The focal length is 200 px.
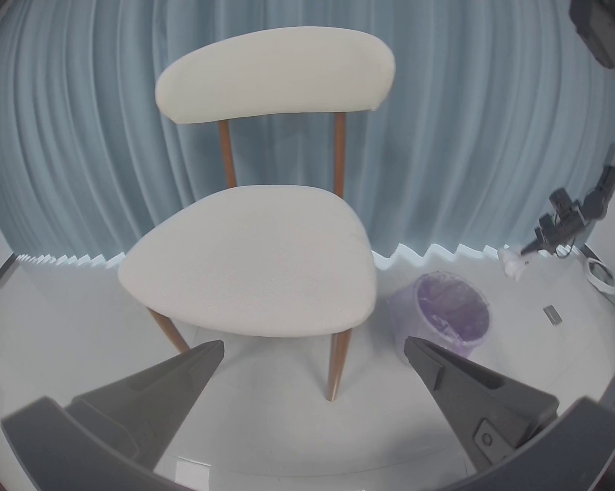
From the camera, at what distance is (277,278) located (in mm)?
228

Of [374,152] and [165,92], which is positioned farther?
[374,152]

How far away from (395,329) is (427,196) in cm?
56.6

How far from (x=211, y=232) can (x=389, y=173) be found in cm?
63.1

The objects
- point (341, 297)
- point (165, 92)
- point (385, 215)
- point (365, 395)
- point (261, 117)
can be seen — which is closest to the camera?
point (341, 297)

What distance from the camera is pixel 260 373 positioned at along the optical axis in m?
0.510

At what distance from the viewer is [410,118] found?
1.662 feet

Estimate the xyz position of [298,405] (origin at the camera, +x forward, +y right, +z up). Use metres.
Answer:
(0.437, -0.025, -0.434)

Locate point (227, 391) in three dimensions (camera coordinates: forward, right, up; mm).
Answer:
(461, -235, -423)

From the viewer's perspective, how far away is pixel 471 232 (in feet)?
2.690

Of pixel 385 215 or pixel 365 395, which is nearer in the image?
pixel 365 395

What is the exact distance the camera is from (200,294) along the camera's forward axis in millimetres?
211

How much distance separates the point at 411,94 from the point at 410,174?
267 millimetres

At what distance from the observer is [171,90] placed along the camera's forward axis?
10.80 inches

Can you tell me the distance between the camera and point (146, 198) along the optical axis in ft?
2.022

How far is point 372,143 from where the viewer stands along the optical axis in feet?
1.889

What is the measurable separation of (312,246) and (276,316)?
0.114 metres

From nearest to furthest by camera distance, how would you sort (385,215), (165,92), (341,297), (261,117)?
(341,297), (165,92), (261,117), (385,215)

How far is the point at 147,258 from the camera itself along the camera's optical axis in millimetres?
253

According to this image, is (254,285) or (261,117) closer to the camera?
(254,285)

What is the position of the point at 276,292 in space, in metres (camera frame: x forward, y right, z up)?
(0.213, -0.034, -0.052)

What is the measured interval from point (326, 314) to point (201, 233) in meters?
0.247

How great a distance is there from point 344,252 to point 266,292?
11.4 centimetres
